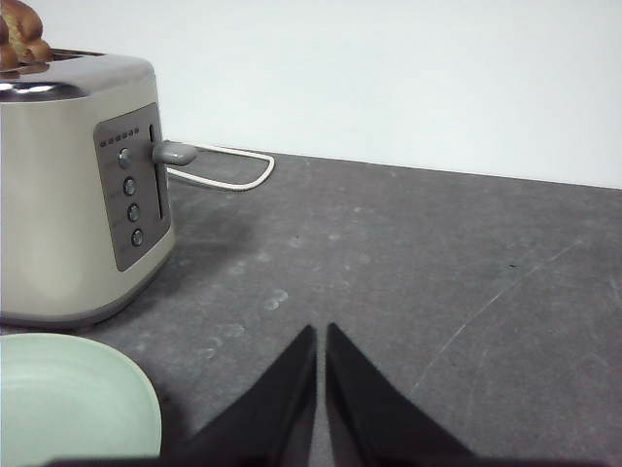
Prompt: how far behind pixel (108, 412), depth-wise, is pixel (242, 357)? A rough figure will do.
Response: 56mm

Prompt: How far is the plate @ (67, 399) to pixel (473, 361)? A rough figure will do.
Response: 278mm

Prompt: For this photo, is pixel (547, 194) or the plate @ (67, 399) closer to the camera?
Response: The plate @ (67, 399)

Prompt: In this picture, how far from the camera is pixel (121, 143)? A rough figure will do.
Response: 307mm

